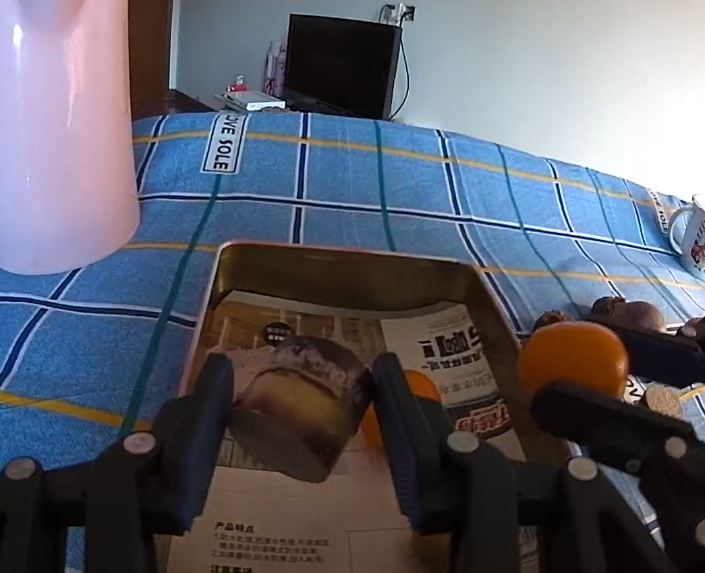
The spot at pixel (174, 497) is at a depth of 6.4 centimetres.
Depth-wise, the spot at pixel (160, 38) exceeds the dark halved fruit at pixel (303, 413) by 320.7 centimetres.
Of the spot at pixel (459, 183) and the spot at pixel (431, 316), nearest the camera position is the spot at pixel (431, 316).
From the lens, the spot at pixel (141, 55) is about 326.5 centimetres away.
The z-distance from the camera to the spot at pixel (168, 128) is 36.9 centimetres.
